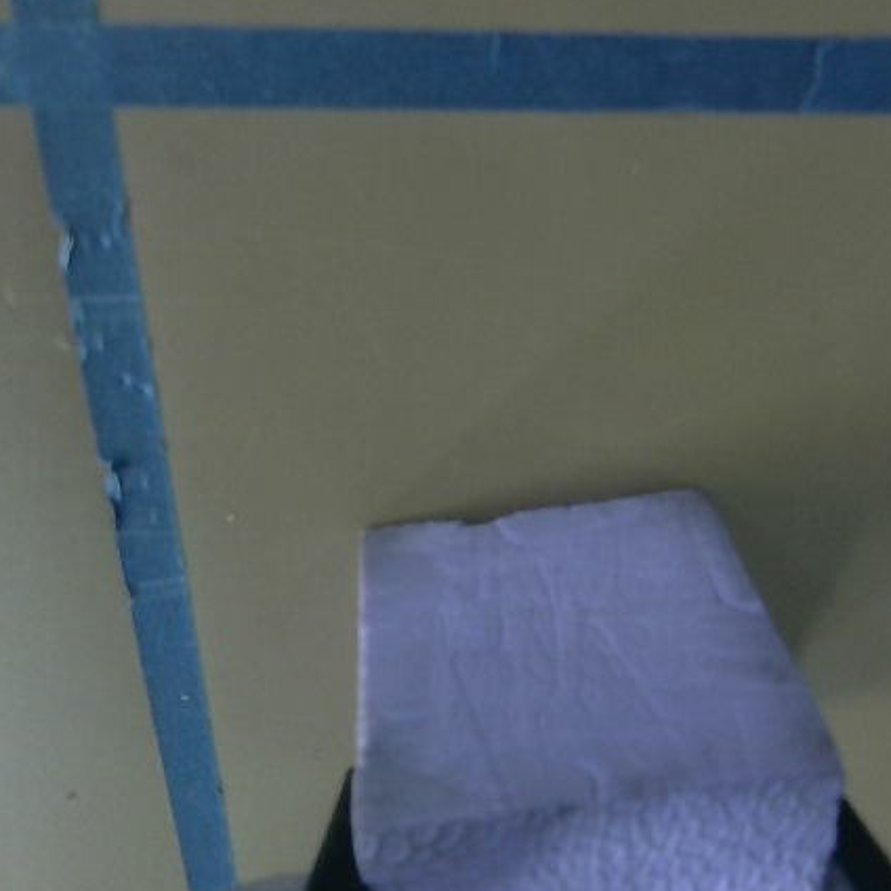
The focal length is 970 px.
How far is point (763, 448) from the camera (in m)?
0.162
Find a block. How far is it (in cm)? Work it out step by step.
Position in the image: (562, 669)
Endpoints: (358, 728), (826, 728)
Size in pixels = 826 − 358 = 468 px
True size ≈ 5.9 cm
Distance from the camera = focal length × true size ÷ size in pixels = 970 × 5.9 ÷ 468 = 12.2 cm
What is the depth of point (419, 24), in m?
0.123
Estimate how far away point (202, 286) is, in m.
0.137
